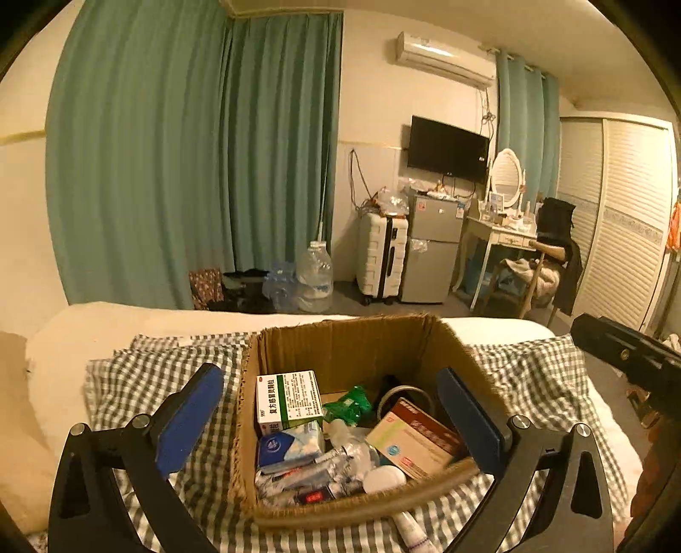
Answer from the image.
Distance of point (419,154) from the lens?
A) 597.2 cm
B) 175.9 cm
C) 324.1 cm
B
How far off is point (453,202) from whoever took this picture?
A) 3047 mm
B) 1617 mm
B
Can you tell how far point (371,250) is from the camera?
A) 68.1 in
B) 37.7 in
A
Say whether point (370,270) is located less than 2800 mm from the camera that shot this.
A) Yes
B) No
A
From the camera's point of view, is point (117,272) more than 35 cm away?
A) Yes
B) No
A
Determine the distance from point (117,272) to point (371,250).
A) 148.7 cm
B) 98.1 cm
A
